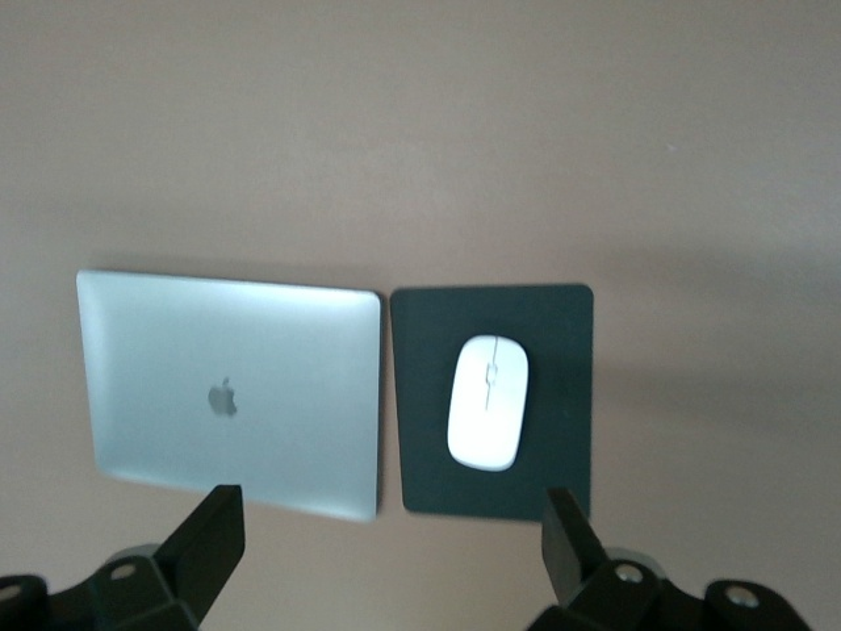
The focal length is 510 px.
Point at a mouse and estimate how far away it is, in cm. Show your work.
Location: (492, 367)
Edge pixels: (478, 468), (497, 335)
Apparent size = √((497 − 478)² + (468 − 335)²) = 134 px
Physical size ≈ 11.3 cm
Distance = focal length × physical size ÷ apparent size = 510 × 11.3 ÷ 134 = 43.0 cm
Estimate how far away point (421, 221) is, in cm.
41.2
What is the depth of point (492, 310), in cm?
41.3
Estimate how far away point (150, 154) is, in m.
0.450
